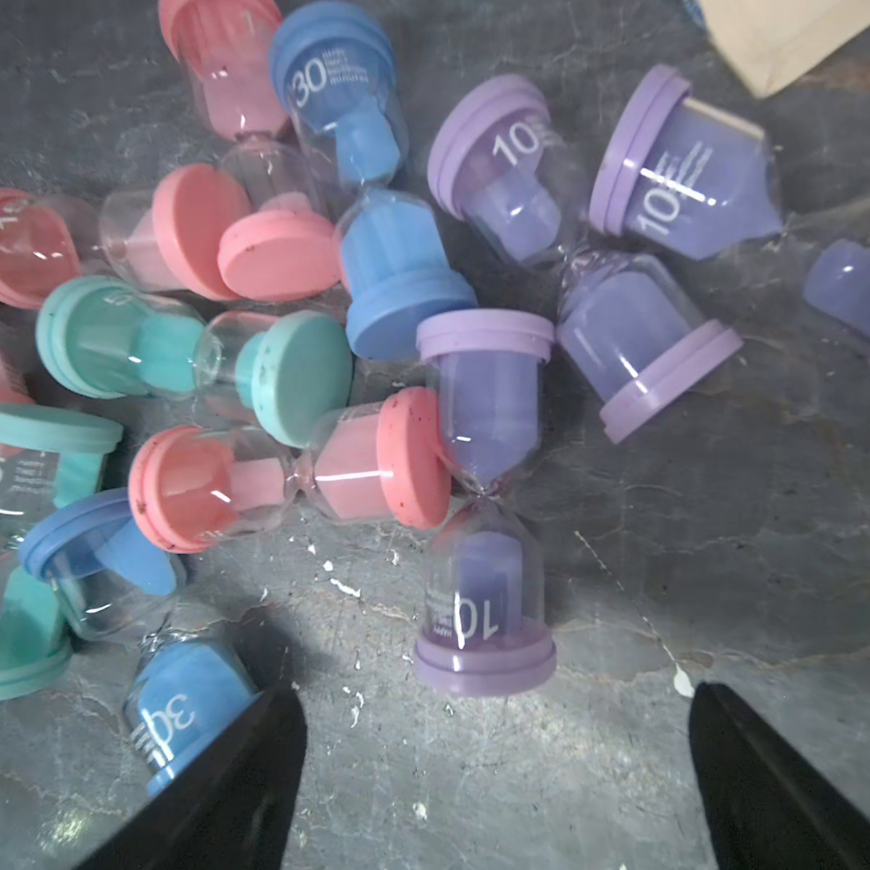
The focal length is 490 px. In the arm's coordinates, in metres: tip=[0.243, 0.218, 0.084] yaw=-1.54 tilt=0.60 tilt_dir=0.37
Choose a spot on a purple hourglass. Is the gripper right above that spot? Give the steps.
Purple hourglass: pixel (482, 588)
Where the gripper would land: (535, 639)
Gap right in the image ≈ -0.015 m
Gap up in the image ≈ 0.013 m
Image right, in the arm's axes = (cos(yaw), sin(yaw)) = (cos(-1.54), sin(-1.54)) = (0.031, -1.000)
Image up, in the arm's axes = (-sin(yaw), cos(yaw)) = (1.000, 0.031)
Move = gap right · image right + gap up · image up = -0.015 · (0.031, -1.000) + 0.013 · (1.000, 0.031) = (0.013, 0.015) m
Target = tip + move = (0.243, 0.218) + (0.013, 0.015) = (0.256, 0.233) m
Distance to move = √(0.013² + 0.015²) = 0.01985 m
Lined up (within 0.02 m)? 0.01985 < 0.02, so yes
